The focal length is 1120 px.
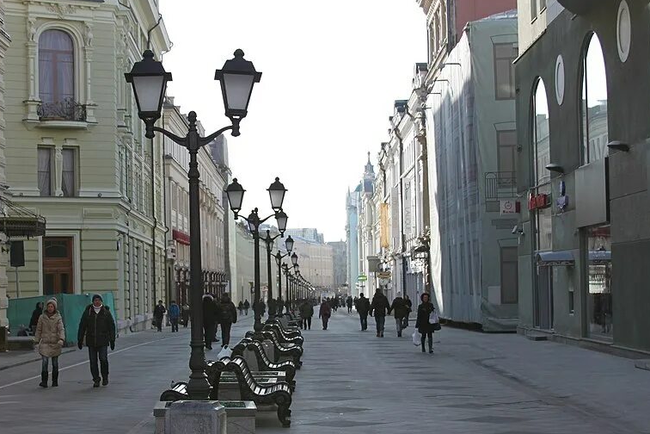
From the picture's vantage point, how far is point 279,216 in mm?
30455

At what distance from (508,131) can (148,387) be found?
2736 centimetres

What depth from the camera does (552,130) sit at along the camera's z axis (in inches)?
1222

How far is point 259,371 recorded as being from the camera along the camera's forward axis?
17117mm

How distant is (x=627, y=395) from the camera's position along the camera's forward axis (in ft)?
53.3

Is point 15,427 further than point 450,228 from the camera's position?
No

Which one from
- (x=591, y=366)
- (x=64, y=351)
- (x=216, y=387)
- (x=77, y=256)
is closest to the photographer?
(x=216, y=387)

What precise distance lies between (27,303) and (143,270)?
831 inches

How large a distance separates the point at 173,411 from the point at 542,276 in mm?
25323

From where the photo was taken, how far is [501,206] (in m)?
37.5

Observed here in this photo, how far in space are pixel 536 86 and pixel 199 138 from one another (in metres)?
23.2

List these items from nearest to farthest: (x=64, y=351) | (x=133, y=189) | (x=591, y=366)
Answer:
1. (x=591, y=366)
2. (x=64, y=351)
3. (x=133, y=189)

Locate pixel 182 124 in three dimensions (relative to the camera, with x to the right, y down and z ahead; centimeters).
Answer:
(-976, -633, 7651)

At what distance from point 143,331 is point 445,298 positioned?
14.6 meters

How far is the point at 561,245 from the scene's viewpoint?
3039 cm

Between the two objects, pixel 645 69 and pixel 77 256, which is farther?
pixel 77 256

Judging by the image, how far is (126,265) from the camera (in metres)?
51.0

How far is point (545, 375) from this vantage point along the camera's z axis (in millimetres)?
20629

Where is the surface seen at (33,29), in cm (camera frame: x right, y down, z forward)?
(-1199, -768, 4579)

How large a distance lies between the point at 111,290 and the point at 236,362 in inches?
1330

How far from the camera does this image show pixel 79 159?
47107 mm

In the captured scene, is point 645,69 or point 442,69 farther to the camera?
point 442,69

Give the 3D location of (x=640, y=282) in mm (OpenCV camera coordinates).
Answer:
(6523, 1360, 23173)
